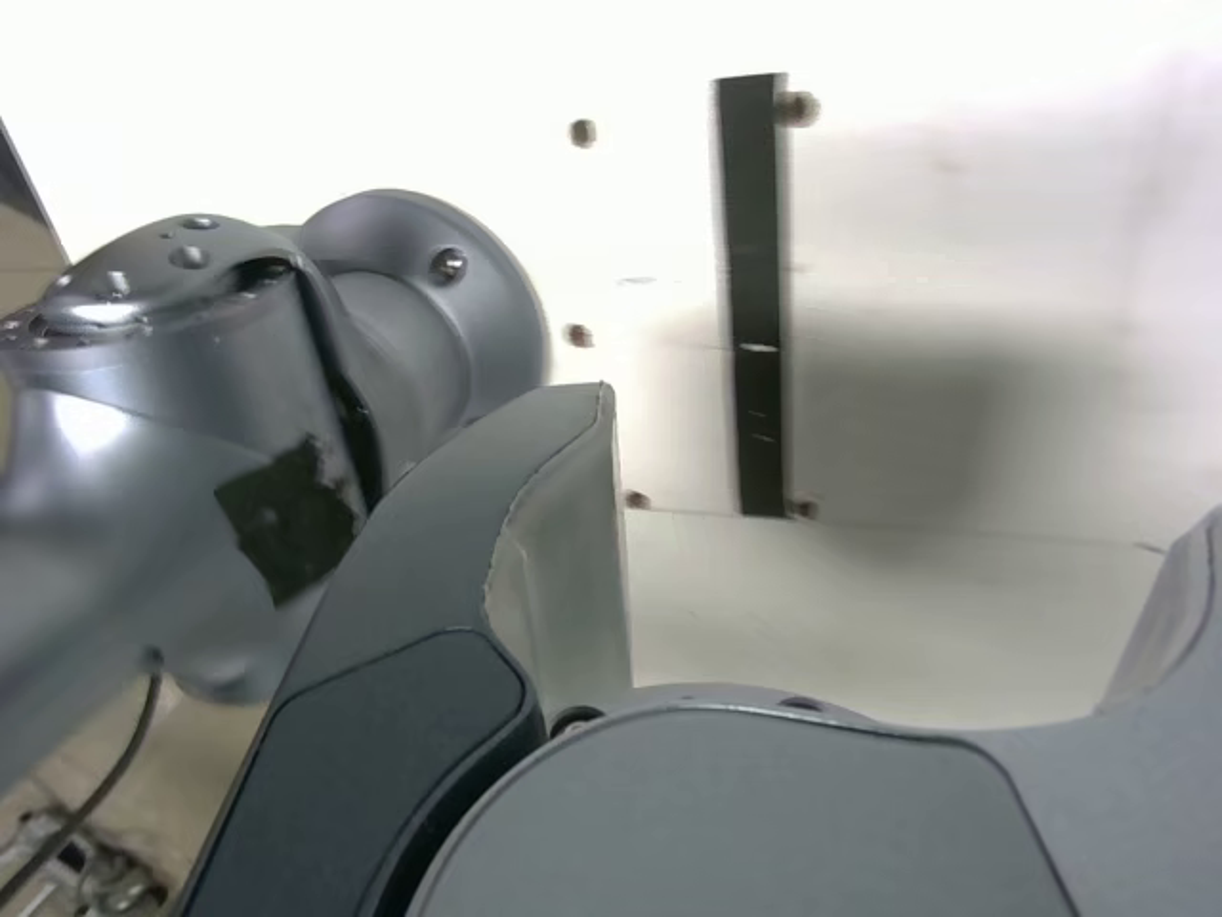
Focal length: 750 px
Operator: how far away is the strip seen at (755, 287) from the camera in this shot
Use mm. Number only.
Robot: 236
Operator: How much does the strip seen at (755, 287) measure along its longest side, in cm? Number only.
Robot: 14.7
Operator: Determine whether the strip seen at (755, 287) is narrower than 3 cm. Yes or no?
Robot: Yes
